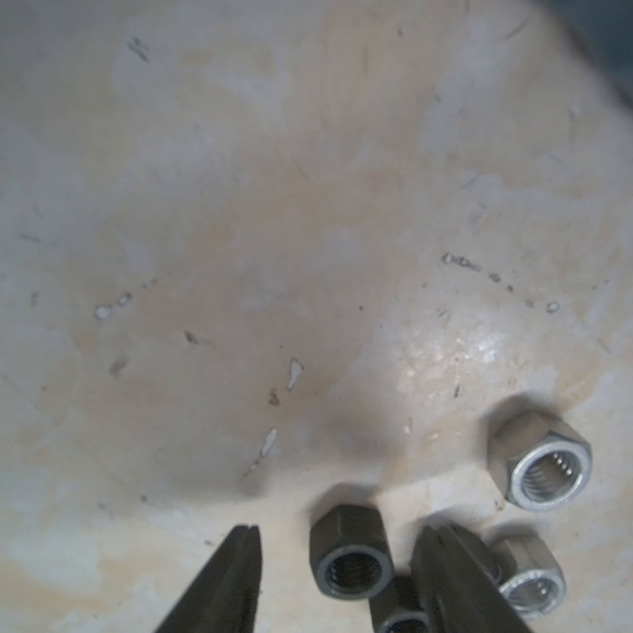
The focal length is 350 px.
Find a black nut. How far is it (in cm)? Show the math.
Position in the image: (348, 546)
Edge pixels: (310, 561), (387, 544)
Apparent size = sqrt((387 - 310)**2 + (561 - 544)**2) = 79 px
True size ~ 2.2 cm
Distance = focal length * true size / apparent size = 350 * 2.2 / 79 = 9.7 cm
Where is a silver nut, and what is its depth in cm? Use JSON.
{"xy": [538, 453], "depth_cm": 9.4}
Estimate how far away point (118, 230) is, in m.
0.08
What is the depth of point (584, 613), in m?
0.14
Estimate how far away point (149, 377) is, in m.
0.09
